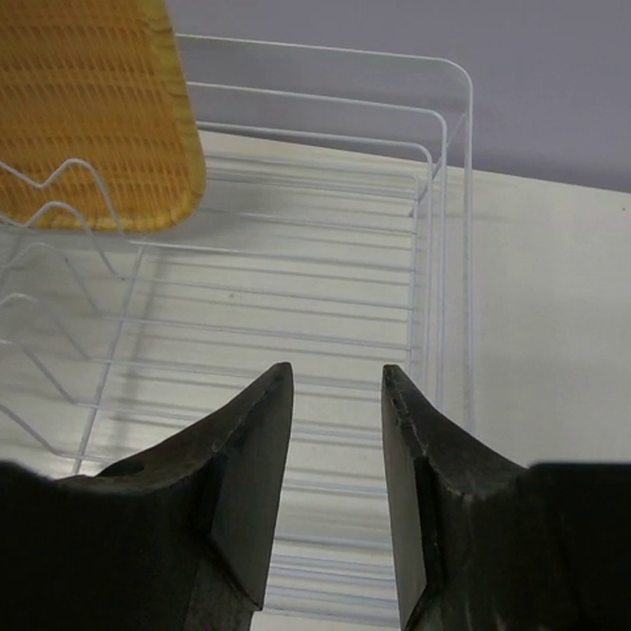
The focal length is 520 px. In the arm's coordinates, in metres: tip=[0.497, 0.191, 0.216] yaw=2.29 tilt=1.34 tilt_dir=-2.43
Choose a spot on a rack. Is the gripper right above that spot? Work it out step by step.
Rack: pixel (78, 345)
Going straight down, the gripper lands at: (343, 480)
Error right in the image ≈ -0.178 m
Error up in the image ≈ 0.084 m
Image right, in the arm's axes = (cos(yaw), sin(yaw)) = (cos(2.29), sin(2.29)) = (-0.659, 0.752)
Image up, in the arm's axes = (-sin(yaw), cos(yaw)) = (-0.752, -0.659)
Move = error right * image right + error up * image up = -0.178 * (-0.659, 0.752) + 0.084 * (-0.752, -0.659) = (0.054, -0.189) m
Target = tip + move = (0.497, 0.191) + (0.054, -0.189) = (0.551, 0.002) m
Distance to move = sqrt(0.054^2 + (-0.189)^2) = 0.197 m
Lined up (within 0.02 m)? 0.197 >= 0.02, so no
